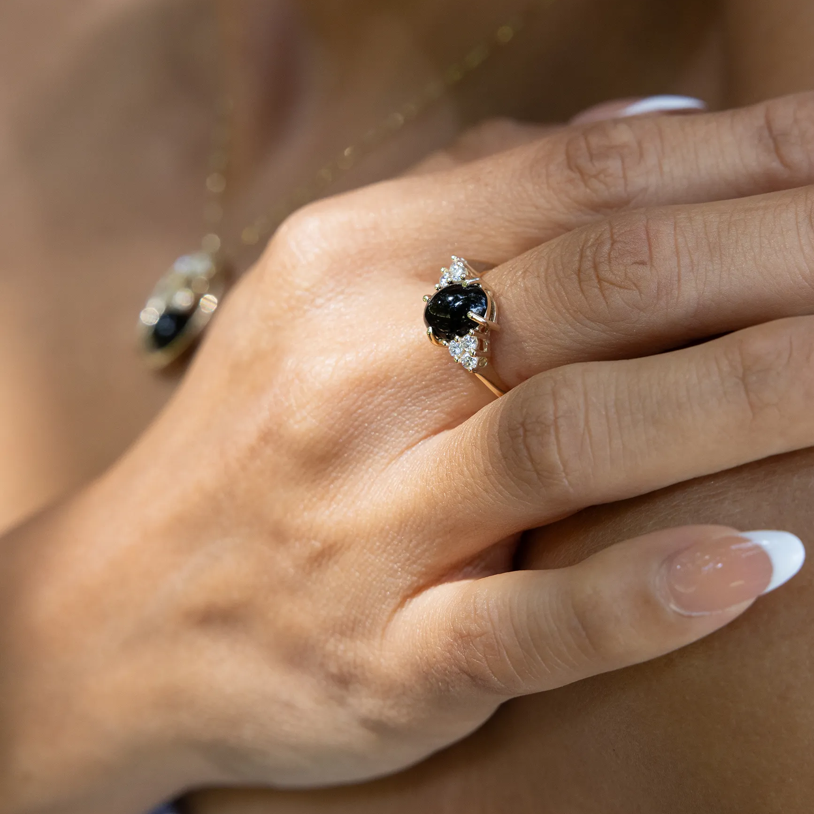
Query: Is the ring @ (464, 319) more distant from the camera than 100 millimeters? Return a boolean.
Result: True
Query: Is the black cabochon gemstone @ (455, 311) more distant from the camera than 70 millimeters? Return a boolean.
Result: True
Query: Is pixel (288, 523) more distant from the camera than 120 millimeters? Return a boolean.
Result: True
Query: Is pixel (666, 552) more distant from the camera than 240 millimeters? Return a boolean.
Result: False
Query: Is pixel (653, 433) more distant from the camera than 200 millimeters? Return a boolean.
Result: False
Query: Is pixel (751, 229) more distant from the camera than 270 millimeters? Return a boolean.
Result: False
